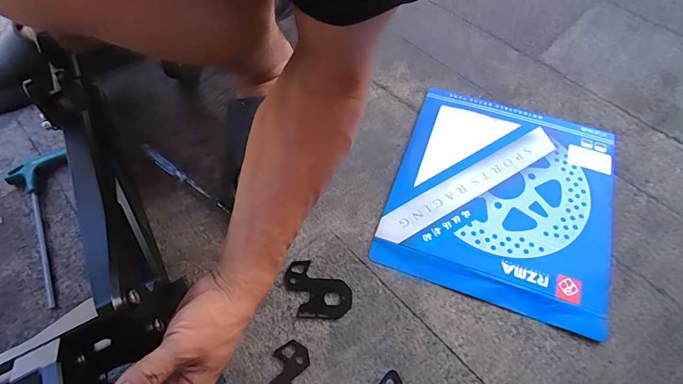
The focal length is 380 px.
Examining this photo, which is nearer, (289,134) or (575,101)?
(289,134)

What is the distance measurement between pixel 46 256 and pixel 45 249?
0.010 metres

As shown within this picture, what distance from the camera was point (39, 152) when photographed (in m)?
0.494

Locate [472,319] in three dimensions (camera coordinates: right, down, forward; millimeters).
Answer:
(130, 127, 379)

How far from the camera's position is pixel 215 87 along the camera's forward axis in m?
0.536

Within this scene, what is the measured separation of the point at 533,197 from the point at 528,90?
17.3cm

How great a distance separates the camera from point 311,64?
11.39 inches

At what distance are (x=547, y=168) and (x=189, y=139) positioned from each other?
18.05 inches

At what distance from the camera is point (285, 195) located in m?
0.316

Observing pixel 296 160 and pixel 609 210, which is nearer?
pixel 296 160

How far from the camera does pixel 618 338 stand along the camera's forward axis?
1.196ft

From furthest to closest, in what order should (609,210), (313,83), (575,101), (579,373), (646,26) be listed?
(646,26) → (575,101) → (609,210) → (579,373) → (313,83)

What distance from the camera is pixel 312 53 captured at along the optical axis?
0.286m

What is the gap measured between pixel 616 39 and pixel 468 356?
0.514 m

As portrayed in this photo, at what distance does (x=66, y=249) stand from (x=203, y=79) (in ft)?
0.911

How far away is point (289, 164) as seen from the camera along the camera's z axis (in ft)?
1.027

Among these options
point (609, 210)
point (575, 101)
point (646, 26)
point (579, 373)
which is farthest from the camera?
point (646, 26)

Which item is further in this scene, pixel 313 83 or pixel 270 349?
pixel 270 349

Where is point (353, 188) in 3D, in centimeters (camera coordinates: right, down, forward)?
(1.4, -0.4, 45.6)

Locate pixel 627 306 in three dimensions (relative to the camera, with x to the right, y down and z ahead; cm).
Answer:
(28.7, 11.5, 38.2)

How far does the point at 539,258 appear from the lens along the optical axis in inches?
15.76

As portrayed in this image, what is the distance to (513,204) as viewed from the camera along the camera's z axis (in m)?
0.434

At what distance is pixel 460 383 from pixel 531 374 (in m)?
0.066
